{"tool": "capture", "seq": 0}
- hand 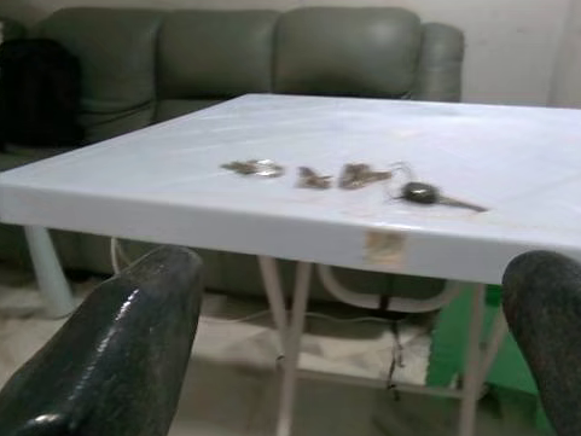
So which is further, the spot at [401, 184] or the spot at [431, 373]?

the spot at [431, 373]

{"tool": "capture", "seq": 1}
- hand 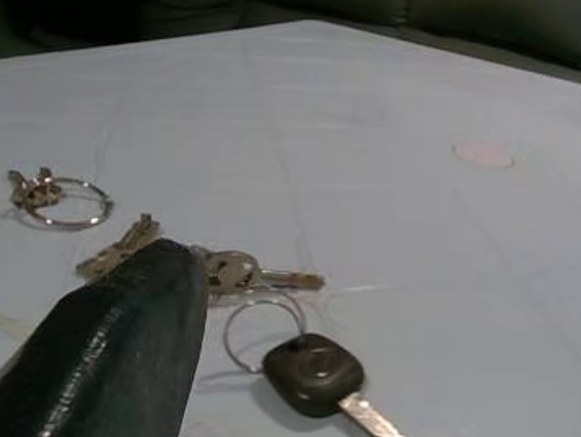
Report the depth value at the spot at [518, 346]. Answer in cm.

28.2 cm

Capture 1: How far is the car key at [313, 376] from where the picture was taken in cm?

24.2 cm

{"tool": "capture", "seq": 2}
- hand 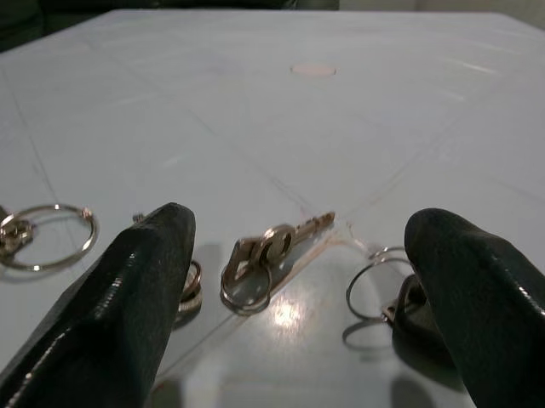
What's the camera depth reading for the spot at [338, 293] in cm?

13.7 cm

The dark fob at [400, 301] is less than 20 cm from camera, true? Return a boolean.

true

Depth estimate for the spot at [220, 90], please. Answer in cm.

32.2 cm

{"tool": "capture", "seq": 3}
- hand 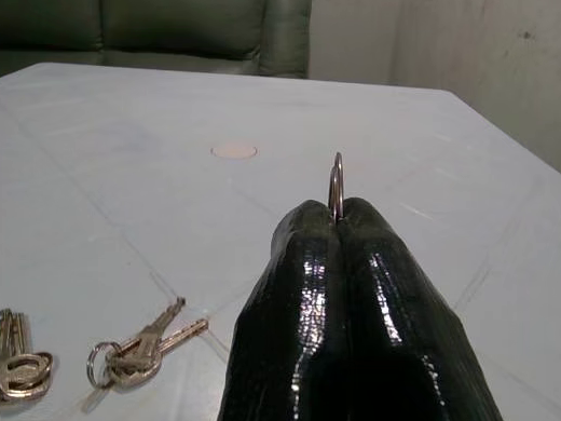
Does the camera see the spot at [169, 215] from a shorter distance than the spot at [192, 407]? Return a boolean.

false

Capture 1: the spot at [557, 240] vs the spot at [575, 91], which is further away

the spot at [575, 91]

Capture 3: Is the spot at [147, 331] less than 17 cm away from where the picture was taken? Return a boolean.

false

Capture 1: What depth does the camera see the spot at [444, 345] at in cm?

27.9 cm

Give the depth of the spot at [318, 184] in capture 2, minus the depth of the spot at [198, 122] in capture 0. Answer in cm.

-60.5 cm

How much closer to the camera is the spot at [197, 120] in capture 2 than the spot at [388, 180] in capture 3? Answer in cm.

17.0 cm

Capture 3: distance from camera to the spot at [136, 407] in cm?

20.0 cm

